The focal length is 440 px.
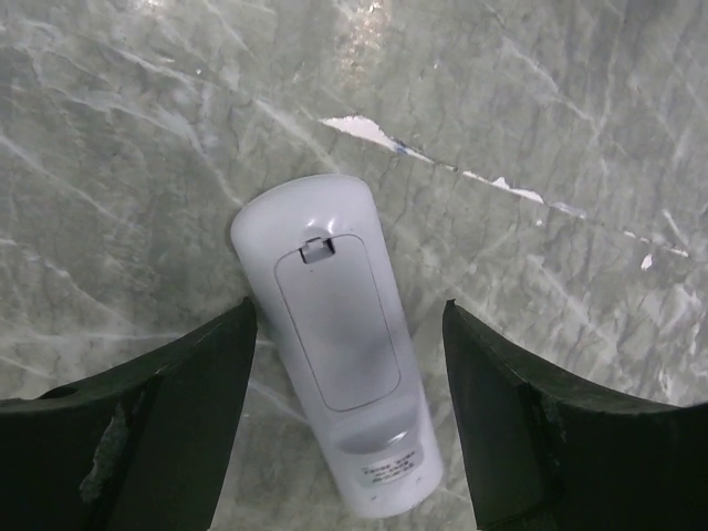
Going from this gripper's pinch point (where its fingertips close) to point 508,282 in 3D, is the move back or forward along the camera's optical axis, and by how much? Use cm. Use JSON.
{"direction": "forward", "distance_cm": 2.4}

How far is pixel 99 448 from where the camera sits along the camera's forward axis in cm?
6.7

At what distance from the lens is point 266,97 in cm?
12.9

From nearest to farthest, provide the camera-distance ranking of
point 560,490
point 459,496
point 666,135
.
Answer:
point 560,490 < point 666,135 < point 459,496

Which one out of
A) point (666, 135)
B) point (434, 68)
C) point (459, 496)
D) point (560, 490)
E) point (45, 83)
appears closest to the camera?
point (560, 490)

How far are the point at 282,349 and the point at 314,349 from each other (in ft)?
0.038

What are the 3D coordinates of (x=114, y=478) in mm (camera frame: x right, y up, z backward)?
(-41, -35, -71)

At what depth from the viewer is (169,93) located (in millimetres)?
123

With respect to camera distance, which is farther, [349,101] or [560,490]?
[349,101]

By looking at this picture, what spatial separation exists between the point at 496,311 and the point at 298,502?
0.119 metres

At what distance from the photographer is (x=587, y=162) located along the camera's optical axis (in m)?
0.163

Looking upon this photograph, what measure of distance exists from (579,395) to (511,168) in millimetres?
99

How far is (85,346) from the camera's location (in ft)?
0.466

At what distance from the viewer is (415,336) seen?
172 mm

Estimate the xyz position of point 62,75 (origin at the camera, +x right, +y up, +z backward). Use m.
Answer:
(-0.080, 0.050, -0.115)

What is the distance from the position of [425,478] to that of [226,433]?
0.087 meters

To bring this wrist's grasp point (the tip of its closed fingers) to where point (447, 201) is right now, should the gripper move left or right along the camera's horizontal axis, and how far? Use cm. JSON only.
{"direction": "right", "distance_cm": 3.6}

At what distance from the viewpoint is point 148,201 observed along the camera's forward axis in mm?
131

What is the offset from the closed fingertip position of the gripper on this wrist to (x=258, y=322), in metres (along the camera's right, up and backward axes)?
(-0.031, -0.002, -0.005)

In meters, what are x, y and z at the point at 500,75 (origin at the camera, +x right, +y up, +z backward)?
(0.046, 0.062, -0.144)

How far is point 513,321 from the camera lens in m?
0.181

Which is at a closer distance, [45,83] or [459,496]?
[45,83]

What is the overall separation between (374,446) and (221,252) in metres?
0.087

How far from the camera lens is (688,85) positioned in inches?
6.38

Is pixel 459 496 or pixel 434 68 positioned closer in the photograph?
pixel 434 68

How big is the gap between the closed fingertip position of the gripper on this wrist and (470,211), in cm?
5.9

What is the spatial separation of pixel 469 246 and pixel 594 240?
56 millimetres
